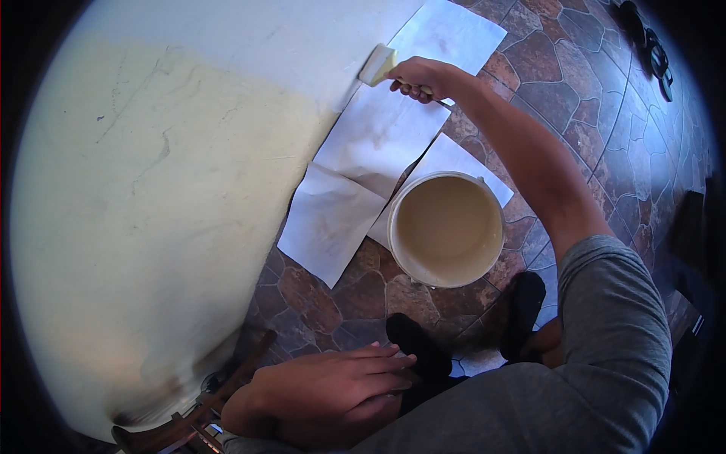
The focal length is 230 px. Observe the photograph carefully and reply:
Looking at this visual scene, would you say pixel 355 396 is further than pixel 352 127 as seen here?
No

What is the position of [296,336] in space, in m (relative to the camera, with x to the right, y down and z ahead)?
(-0.255, 0.391, 0.766)

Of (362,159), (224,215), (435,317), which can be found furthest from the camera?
(435,317)

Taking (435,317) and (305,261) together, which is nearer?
(435,317)

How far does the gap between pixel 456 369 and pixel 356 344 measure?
1.103 feet

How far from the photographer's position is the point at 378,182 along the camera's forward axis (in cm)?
49.5

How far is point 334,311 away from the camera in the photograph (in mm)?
670

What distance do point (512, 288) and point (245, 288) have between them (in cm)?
79.9

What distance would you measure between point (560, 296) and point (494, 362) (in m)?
0.576

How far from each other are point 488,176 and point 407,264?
0.884 ft

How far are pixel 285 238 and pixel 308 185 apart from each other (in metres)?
0.182

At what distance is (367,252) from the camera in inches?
22.82

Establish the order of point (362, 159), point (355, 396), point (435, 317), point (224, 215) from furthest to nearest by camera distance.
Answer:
point (435, 317), point (362, 159), point (224, 215), point (355, 396)

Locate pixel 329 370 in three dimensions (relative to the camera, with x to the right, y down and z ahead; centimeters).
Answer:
(-3.4, 12.9, 18.4)

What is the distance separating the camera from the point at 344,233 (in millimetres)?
584

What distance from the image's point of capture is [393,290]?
23.07 inches

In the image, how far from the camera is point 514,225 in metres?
0.455

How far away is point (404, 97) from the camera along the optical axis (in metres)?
0.452

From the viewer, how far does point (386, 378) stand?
206mm

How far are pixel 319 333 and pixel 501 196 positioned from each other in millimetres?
684

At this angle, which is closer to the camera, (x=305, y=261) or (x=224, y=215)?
(x=224, y=215)

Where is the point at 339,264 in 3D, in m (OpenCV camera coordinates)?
(-0.070, 0.090, 0.611)

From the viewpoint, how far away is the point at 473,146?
44.1 centimetres
